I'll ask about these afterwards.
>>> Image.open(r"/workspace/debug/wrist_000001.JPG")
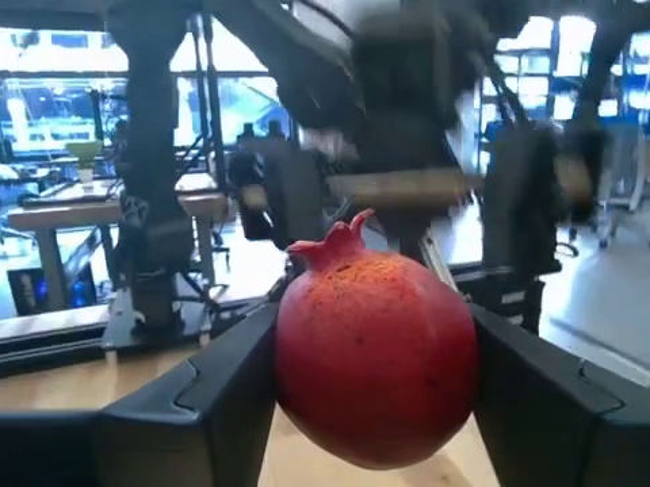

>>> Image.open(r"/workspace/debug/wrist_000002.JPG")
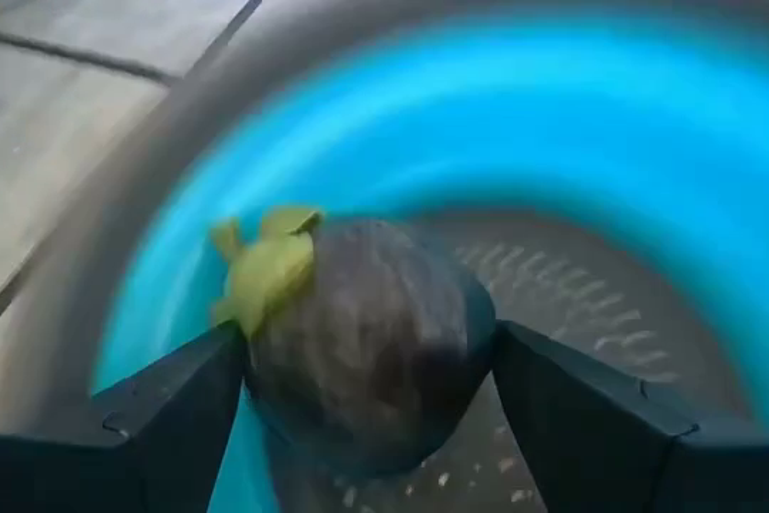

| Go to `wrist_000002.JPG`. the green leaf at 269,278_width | 2.3 centimeters |
